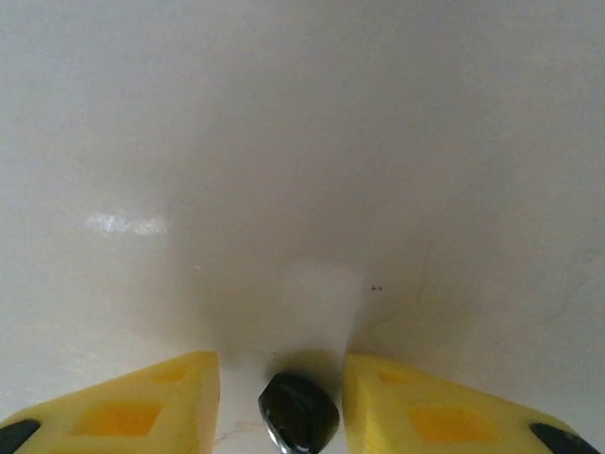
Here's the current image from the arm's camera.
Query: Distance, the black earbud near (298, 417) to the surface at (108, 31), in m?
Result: 0.077 m
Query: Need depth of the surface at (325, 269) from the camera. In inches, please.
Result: 3.2 in
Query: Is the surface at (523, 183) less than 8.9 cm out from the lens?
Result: yes
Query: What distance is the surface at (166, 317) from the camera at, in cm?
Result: 9.2 cm
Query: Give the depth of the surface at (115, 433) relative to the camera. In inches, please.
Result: 2.7 in
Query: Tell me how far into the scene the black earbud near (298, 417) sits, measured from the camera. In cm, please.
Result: 9.2 cm
